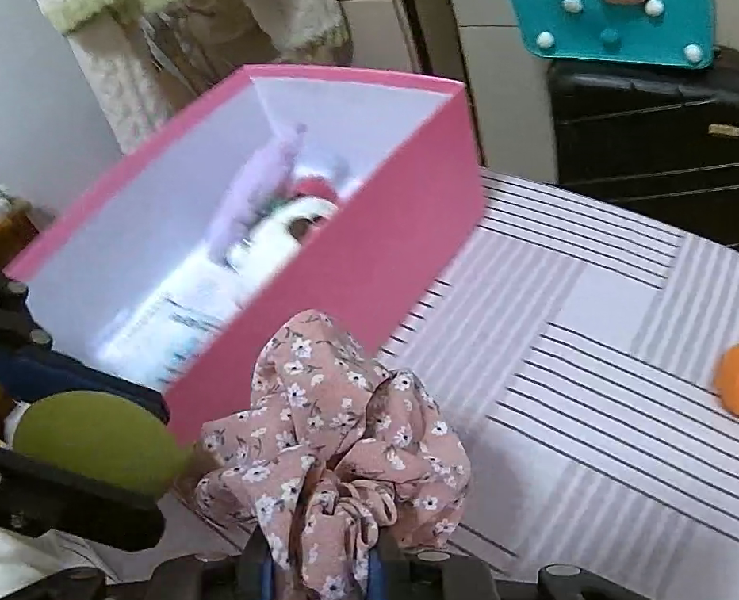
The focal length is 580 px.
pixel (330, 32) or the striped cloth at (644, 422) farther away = pixel (330, 32)
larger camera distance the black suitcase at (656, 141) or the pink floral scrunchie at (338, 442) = the black suitcase
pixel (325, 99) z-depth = 0.434 meters
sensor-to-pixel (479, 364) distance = 0.343 meters
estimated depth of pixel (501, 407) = 0.319 meters
